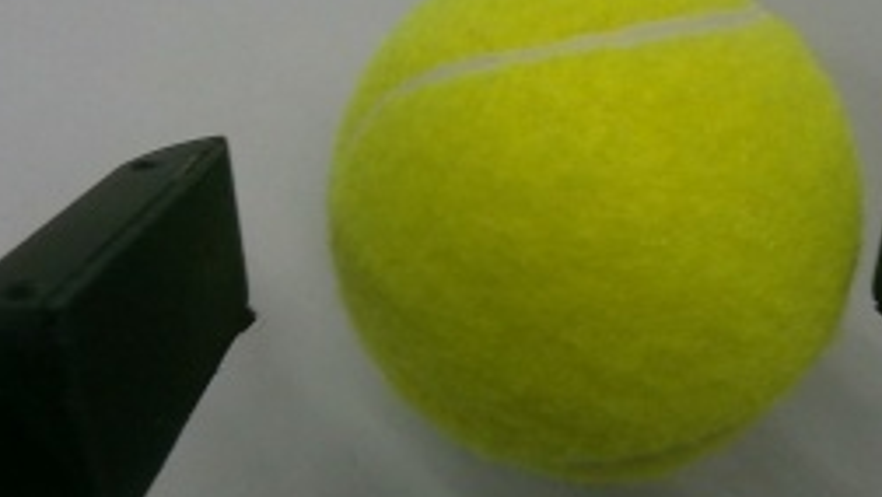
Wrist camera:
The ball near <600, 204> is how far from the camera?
2.8 inches.
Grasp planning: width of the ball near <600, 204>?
Roughly 2.3 inches.
